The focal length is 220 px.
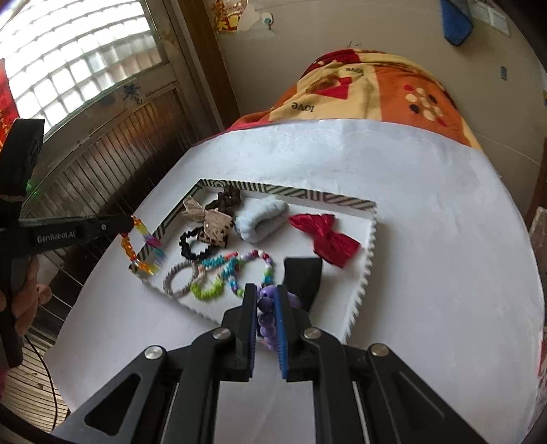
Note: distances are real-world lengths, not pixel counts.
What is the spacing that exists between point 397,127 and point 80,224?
1.650 ft

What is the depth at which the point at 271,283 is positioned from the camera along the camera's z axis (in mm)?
272

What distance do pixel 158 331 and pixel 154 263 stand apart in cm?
12.4

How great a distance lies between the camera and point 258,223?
0.31 m

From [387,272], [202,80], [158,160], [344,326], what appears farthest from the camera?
[202,80]

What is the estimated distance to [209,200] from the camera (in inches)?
16.40

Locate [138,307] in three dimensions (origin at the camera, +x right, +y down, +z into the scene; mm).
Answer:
(-212, 133, 279)

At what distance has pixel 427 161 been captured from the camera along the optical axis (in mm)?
330

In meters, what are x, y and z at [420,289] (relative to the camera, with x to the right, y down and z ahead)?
(0.189, 0.082, 0.225)

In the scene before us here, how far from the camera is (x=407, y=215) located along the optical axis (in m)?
0.31

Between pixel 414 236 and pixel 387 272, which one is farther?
pixel 414 236

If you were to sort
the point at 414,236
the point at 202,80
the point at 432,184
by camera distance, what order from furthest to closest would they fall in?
the point at 202,80 > the point at 432,184 > the point at 414,236

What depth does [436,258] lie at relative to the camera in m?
0.24

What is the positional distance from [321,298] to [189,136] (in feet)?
2.29

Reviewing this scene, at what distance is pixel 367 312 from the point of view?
0.736ft

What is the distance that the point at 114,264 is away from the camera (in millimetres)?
350

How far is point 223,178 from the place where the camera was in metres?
0.47

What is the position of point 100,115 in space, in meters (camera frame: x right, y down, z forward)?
(-0.429, -0.281, 0.375)

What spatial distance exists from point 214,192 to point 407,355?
422 millimetres

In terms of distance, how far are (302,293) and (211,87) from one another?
78.6cm

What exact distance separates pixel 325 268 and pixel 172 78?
714 millimetres

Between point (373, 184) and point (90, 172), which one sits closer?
point (373, 184)

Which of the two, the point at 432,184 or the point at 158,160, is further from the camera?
the point at 158,160
